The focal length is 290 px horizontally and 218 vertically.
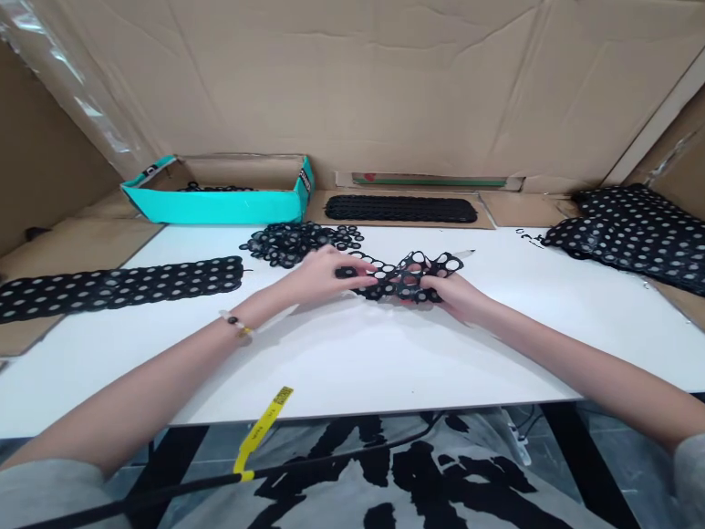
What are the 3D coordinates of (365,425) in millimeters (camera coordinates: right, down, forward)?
(19, 261, 377)

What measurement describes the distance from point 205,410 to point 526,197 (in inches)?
31.24

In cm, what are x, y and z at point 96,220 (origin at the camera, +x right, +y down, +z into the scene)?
(-47.4, -11.3, 62.6)

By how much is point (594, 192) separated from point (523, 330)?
579mm

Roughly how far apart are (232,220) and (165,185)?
21.2 centimetres

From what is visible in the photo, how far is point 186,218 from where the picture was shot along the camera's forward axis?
1.942ft

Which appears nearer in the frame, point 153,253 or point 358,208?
point 153,253

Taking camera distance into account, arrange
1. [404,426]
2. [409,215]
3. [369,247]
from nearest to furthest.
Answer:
[404,426] → [369,247] → [409,215]

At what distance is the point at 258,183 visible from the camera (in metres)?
0.711

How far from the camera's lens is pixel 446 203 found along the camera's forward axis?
62.7 centimetres

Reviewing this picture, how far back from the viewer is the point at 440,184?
2.516 feet

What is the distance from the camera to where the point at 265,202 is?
53.8 cm

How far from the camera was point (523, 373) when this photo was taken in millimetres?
329

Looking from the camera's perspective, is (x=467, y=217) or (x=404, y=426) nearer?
(x=404, y=426)

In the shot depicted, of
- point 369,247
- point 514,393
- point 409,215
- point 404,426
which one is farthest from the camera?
point 409,215

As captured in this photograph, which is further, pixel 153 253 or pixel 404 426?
pixel 153 253

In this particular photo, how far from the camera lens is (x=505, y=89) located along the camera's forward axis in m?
0.485

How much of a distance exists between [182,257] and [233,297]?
0.158 meters

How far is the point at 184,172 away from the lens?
69.1 cm

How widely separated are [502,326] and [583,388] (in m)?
0.112

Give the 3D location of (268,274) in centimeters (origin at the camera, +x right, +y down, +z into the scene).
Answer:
(-12.8, 2.1, 49.3)

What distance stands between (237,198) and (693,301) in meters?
0.779

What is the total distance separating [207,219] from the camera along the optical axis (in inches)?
23.07
